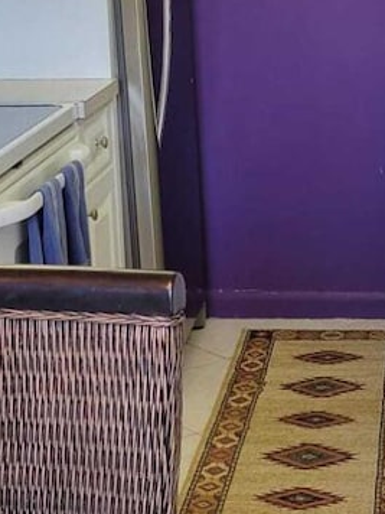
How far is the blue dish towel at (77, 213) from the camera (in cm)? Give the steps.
Opposite edges: (72, 161), (81, 266)
Real size: about 24.1 cm
Size in the image = sqrt((81 - 72)^2 + (266 - 161)^2) = 105 px
Focal length: about 1510 px
Distance = focal length * real size / size in the image = 1510 * 24.1 / 105 = 346.6 cm
